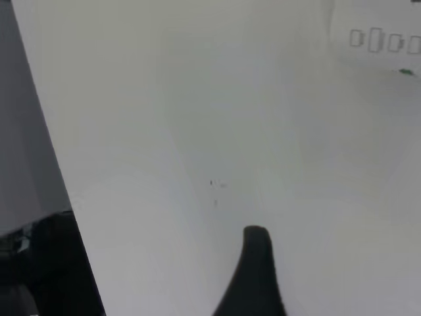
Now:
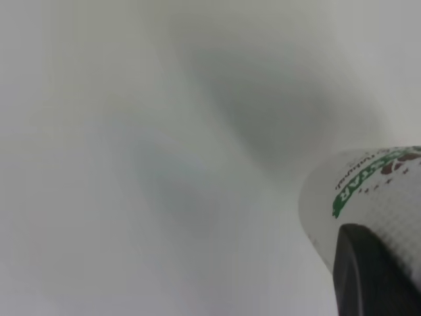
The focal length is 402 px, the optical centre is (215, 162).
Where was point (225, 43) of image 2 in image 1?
out of view
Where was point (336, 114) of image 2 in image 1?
out of view
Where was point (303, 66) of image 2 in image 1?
out of view
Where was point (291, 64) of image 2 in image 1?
out of view
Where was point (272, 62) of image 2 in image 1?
out of view
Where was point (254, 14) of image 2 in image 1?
out of view
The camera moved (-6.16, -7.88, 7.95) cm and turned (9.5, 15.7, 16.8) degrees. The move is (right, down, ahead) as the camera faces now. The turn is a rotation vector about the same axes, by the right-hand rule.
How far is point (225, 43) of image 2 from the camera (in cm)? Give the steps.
Same point in image 1: out of view, so can't triangulate
Depth by eye: about 29.4 cm
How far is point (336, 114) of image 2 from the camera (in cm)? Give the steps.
Same point in image 1: out of view, so can't triangulate
Depth by eye: about 29.4 cm
